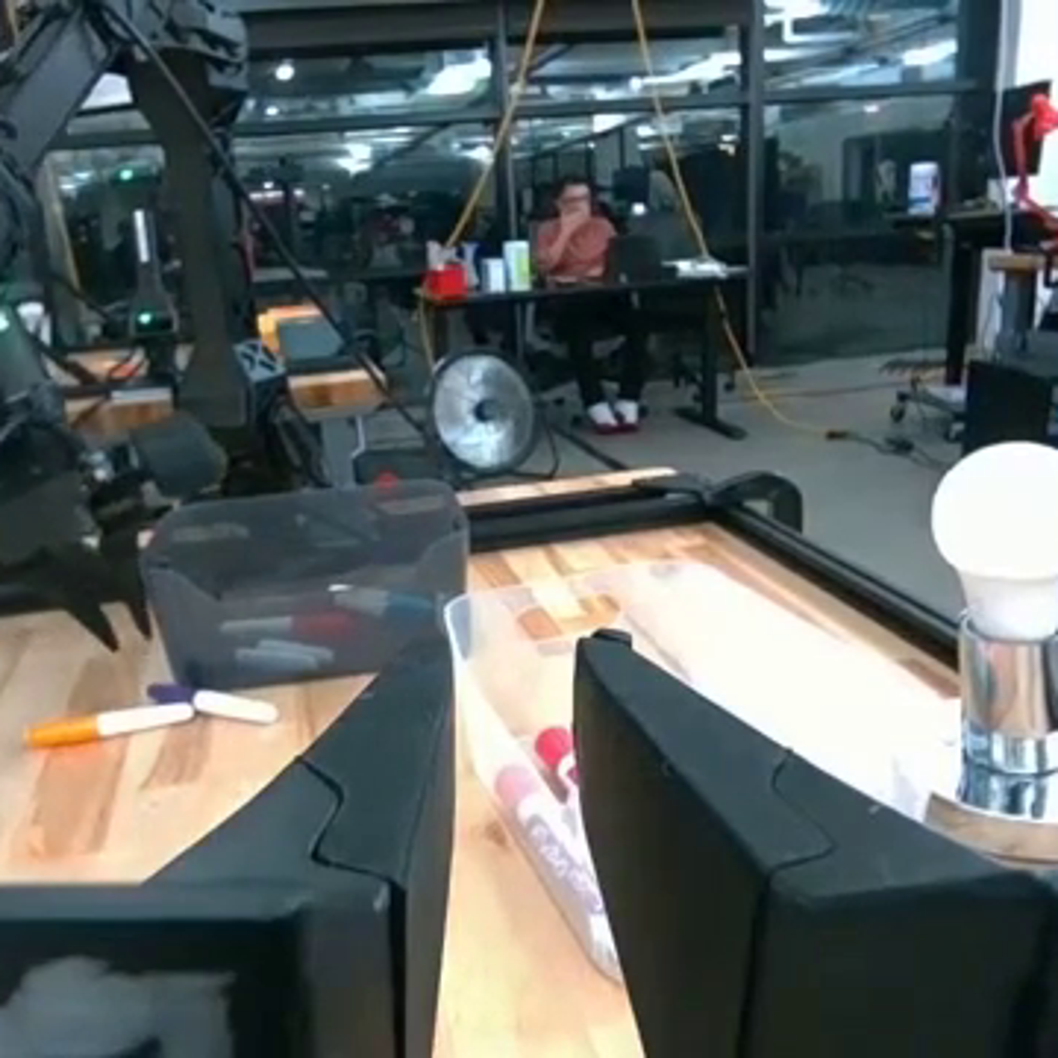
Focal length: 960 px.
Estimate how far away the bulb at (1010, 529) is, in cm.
36.8
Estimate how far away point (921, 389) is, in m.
4.207
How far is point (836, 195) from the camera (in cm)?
427.4
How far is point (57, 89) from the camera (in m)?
0.536
